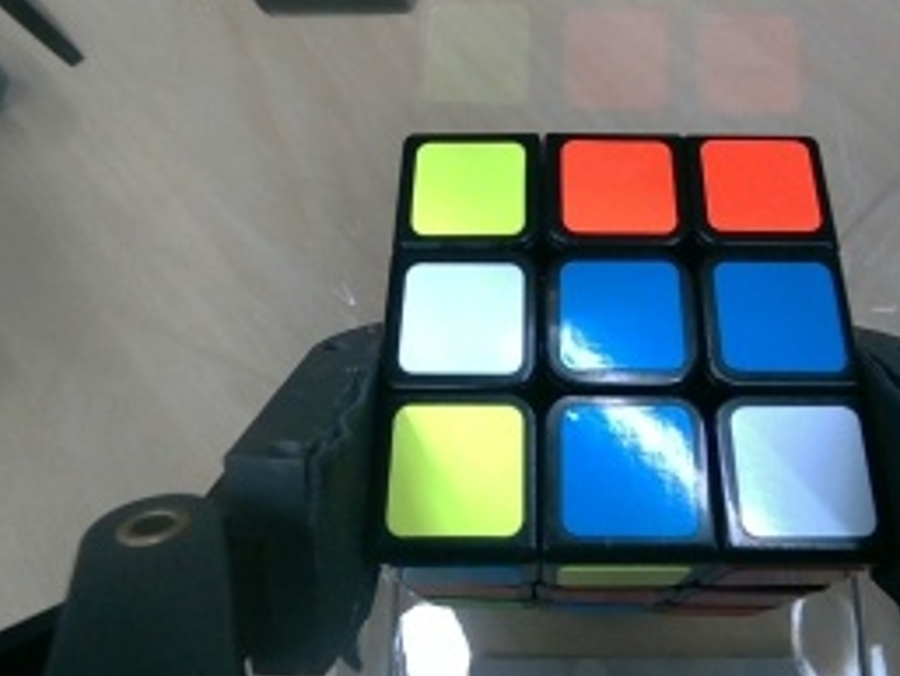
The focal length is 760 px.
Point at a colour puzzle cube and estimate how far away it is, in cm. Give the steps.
Pixel: (621, 338)
Edge pixels: (386, 374), (856, 374)
Apparent size = 856 - 386 = 470 px
Real size ≈ 5.5 cm
Distance = focal length * real size / apparent size = 760 * 5.5 / 470 = 8.9 cm
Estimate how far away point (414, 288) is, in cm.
9.3
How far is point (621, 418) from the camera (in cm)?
8.7
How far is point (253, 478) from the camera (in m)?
0.067
